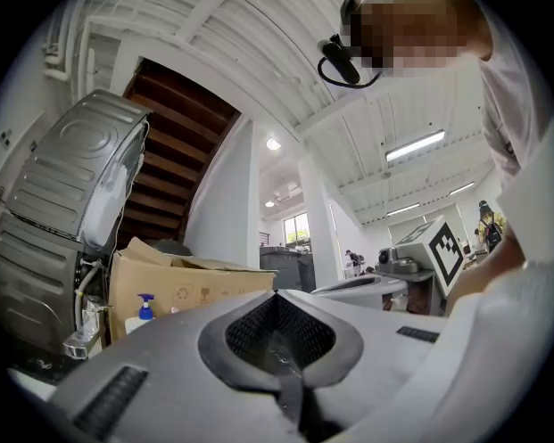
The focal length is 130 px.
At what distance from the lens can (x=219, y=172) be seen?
1643mm

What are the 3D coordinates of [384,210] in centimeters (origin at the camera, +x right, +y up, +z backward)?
(354.0, 34.8, -378.5)

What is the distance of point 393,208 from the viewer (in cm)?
361.1

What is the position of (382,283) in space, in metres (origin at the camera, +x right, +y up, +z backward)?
(0.119, -0.070, -0.123)

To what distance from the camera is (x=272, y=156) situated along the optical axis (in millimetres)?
2192

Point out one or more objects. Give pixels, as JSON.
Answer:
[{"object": "bottle", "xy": [144, 312]}]

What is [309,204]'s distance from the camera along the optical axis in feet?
5.31

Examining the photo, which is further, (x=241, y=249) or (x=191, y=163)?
(x=191, y=163)

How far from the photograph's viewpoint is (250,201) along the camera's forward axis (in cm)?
93.2

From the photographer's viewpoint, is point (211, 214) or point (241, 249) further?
point (211, 214)

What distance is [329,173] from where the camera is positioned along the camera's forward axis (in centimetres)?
254.4

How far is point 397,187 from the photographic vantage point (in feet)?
9.97

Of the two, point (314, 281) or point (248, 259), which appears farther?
point (314, 281)

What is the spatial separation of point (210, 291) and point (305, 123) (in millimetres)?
2101

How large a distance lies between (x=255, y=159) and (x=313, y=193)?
82.5 centimetres

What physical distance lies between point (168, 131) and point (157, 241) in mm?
1291

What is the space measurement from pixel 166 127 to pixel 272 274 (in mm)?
1918

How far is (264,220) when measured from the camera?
12.047 ft
